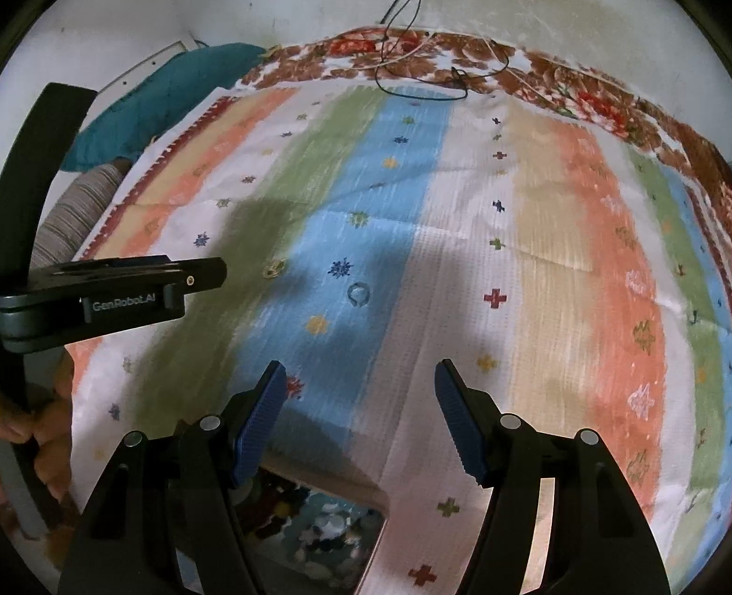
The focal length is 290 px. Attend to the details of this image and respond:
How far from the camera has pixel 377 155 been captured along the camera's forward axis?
347mm

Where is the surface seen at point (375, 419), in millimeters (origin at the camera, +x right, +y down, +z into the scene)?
(7, 89, 196)

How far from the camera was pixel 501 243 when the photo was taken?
25.4cm

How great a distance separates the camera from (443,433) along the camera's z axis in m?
0.183

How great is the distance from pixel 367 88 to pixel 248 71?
45.8 centimetres

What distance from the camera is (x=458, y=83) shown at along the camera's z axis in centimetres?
46.4

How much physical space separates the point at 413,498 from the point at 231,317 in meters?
0.219

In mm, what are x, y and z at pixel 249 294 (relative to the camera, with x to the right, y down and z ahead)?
(-112, -3, 260)

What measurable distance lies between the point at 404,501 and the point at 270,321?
184 mm

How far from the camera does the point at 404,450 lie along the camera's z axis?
0.598 feet

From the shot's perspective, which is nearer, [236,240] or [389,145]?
[236,240]

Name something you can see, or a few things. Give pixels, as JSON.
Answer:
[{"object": "blue ring", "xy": [358, 294]}, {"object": "gold-tinted ring", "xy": [274, 268]}]

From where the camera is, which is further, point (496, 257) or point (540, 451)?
point (496, 257)

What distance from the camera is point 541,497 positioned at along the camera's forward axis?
144 mm

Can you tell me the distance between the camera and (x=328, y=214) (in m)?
0.299

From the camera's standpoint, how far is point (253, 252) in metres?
0.286

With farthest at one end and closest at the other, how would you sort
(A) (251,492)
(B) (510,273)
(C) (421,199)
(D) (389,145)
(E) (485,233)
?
(D) (389,145)
(C) (421,199)
(E) (485,233)
(B) (510,273)
(A) (251,492)

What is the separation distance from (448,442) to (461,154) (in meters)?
0.340
